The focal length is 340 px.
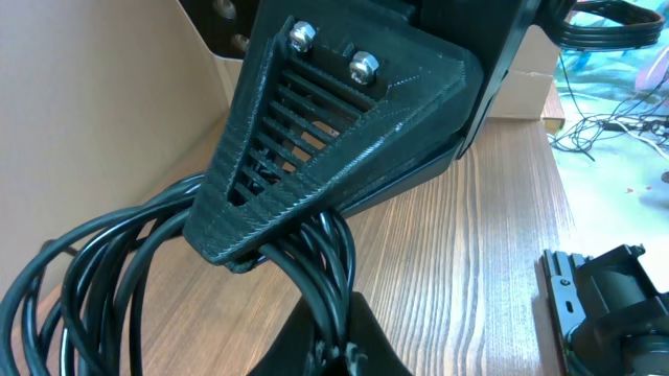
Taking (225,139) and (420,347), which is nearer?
(225,139)

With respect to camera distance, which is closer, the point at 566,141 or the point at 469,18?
the point at 469,18

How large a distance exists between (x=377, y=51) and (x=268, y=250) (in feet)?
0.189

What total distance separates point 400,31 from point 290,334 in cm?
7.3

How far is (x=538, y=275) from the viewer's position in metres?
0.471

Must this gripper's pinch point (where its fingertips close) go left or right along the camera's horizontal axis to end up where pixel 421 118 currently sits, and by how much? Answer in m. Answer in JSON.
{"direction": "right", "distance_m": 0.021}

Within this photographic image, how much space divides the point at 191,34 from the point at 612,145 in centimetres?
224.7

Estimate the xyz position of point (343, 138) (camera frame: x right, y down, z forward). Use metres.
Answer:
(0.002, -0.012, 0.083)

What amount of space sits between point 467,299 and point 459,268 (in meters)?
0.049

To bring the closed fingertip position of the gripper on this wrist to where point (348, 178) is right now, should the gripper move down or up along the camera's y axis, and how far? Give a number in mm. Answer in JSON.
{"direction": "up", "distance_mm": 36}

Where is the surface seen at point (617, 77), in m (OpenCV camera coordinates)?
(1.692, -0.667, 2.009)

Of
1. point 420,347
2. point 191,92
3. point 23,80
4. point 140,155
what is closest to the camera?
point 420,347

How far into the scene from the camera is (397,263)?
512mm

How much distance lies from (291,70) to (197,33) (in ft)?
2.822

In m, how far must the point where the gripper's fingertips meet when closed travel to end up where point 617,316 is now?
0.309

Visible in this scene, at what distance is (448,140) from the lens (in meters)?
0.110

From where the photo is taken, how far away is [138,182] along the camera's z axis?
70.6cm

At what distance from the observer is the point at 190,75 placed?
0.812 metres

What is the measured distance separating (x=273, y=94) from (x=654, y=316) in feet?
1.100

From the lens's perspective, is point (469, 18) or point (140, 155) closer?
point (469, 18)

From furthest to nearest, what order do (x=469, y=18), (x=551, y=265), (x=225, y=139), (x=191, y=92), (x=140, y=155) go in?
(x=191, y=92)
(x=140, y=155)
(x=551, y=265)
(x=225, y=139)
(x=469, y=18)

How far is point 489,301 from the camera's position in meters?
0.451

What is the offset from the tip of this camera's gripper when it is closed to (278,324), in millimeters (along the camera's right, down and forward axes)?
(-76, 151, 364)

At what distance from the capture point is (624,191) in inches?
65.54

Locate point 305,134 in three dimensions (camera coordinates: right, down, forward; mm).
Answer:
(-8, -15, 91)

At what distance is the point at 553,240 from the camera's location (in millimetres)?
511

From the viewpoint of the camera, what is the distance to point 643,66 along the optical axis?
1.912 m
